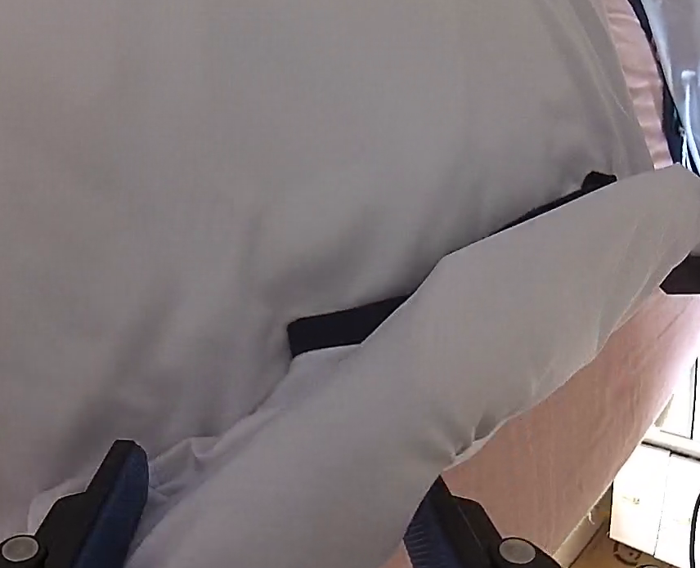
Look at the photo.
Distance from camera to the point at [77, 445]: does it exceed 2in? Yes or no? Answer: Yes.
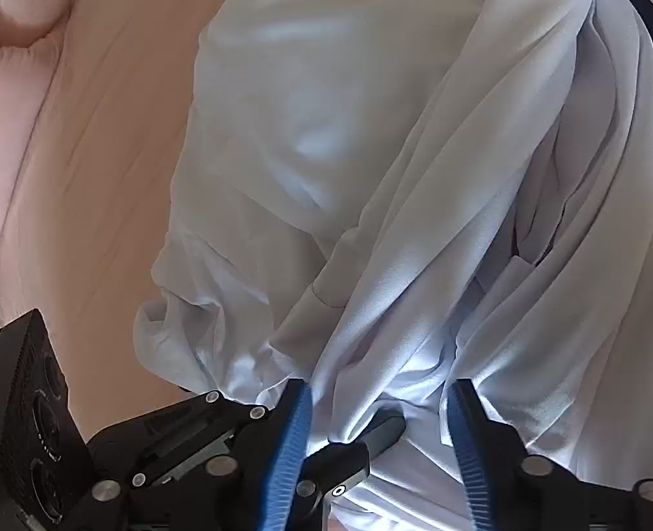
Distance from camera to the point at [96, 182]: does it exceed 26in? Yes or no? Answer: No.
